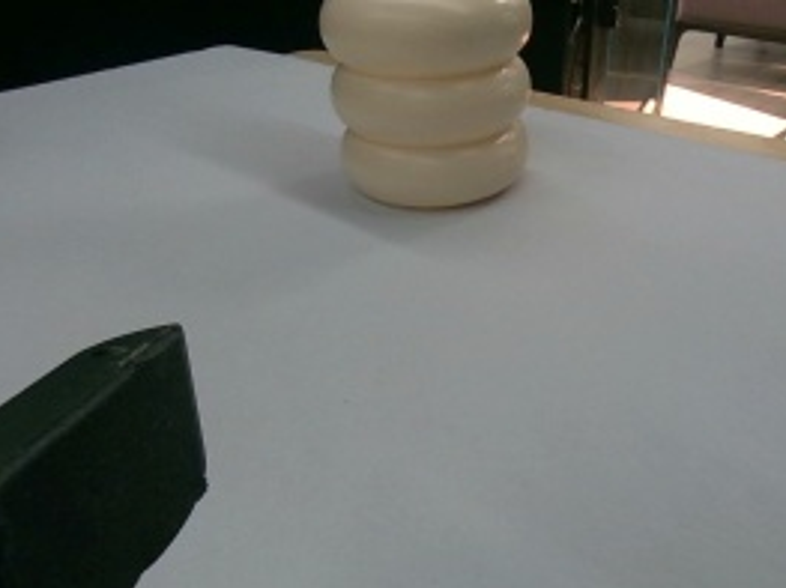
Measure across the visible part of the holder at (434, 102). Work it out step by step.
True size ≈ 9.7 cm
Edge pixels: (333, 104), (527, 104)
Apparent size = 527 - 333 = 194 px
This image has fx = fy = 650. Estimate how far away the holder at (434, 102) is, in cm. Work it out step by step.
Distance from the camera = focal length × true size / apparent size = 650 × 9.7 / 194 = 32.5 cm
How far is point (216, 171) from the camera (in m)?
0.390
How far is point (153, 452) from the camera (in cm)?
7.9
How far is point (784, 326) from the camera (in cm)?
24.6
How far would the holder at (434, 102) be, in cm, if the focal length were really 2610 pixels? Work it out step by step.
Distance from the camera = focal length × true size / apparent size = 2610 × 9.7 / 194 = 130.5 cm
